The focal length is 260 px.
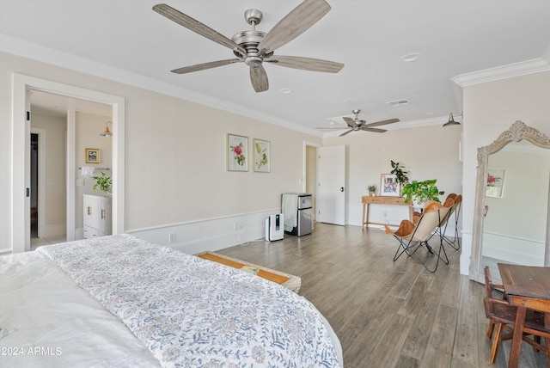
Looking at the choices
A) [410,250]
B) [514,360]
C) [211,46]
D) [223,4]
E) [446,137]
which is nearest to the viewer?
[514,360]

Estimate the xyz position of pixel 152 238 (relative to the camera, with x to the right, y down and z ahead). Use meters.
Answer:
(-1.67, 0.74, 3.49)

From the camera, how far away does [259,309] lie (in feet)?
3.39

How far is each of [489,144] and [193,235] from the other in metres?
4.18

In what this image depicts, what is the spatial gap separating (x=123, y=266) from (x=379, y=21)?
103 inches

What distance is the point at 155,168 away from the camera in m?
3.51

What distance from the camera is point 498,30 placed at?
2.27 meters

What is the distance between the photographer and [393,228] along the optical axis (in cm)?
604

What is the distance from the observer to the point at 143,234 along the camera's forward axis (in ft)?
11.2

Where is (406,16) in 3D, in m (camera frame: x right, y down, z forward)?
(1.06, -1.34, 2.06)

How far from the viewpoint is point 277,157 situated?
561 cm

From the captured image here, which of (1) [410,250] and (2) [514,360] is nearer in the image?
(2) [514,360]

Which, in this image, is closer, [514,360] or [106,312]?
[106,312]

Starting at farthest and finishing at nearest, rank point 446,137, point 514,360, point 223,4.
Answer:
point 446,137 > point 223,4 > point 514,360

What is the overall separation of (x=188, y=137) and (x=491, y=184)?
4.06 metres

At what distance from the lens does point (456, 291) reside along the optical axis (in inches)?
110

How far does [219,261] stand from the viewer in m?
2.71

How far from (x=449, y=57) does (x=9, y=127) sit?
448 centimetres

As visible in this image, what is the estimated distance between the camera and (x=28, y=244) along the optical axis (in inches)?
102

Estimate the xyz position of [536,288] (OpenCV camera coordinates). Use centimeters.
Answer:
(157, 63, 154)

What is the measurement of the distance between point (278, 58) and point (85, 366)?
2.05m

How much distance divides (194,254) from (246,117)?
2613 millimetres

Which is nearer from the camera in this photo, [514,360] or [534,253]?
[514,360]
